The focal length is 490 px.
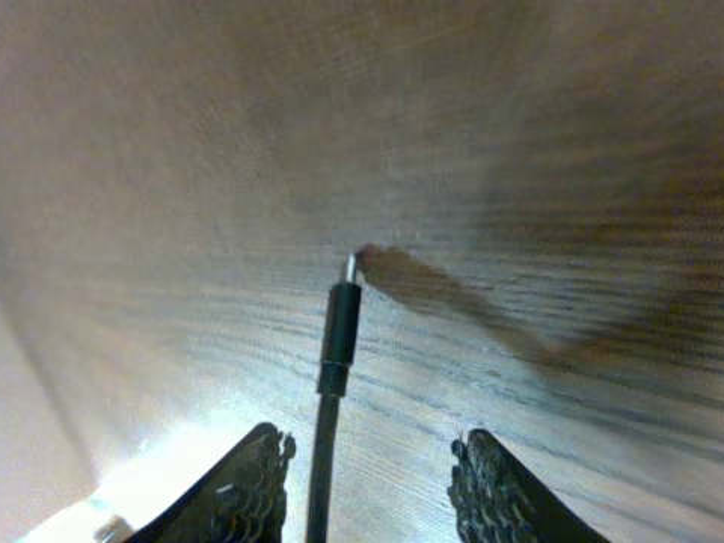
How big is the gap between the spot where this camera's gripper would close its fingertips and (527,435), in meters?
0.03

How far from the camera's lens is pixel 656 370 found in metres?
0.08

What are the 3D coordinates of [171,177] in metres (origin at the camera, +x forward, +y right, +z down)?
(0.170, -0.066, -0.033)

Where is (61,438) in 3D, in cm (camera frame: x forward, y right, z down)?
(77.4, -47.0, 26.1)

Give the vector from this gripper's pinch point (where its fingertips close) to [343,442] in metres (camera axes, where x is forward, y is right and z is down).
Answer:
(0.066, -0.009, 0.021)

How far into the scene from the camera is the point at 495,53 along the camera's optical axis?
76 mm

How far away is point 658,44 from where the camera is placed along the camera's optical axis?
0.06 meters

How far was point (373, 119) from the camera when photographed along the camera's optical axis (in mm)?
98

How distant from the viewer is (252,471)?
7.5 cm

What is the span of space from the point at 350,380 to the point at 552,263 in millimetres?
77

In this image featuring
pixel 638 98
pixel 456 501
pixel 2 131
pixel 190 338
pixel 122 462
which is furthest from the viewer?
pixel 122 462

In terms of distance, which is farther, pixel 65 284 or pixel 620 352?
pixel 65 284

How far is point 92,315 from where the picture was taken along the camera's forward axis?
0.33 m

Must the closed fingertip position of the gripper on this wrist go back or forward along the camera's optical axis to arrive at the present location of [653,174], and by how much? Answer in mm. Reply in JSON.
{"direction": "back", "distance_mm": 28}

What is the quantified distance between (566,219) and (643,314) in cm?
1.9

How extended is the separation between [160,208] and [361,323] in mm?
103

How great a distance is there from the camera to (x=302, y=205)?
0.12 meters

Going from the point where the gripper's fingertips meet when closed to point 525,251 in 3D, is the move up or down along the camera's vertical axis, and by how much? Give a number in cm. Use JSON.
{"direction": "up", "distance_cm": 3.8}

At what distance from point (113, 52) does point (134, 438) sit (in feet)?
1.10

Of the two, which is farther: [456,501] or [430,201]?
[456,501]

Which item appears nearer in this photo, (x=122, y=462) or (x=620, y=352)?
(x=620, y=352)

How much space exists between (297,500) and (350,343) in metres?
0.13

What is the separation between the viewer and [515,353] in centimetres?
9.7

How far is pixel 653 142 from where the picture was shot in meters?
0.07

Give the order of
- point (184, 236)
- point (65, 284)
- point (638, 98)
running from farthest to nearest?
point (65, 284) > point (184, 236) > point (638, 98)

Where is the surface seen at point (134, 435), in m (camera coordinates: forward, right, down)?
(0.401, -0.184, 0.133)
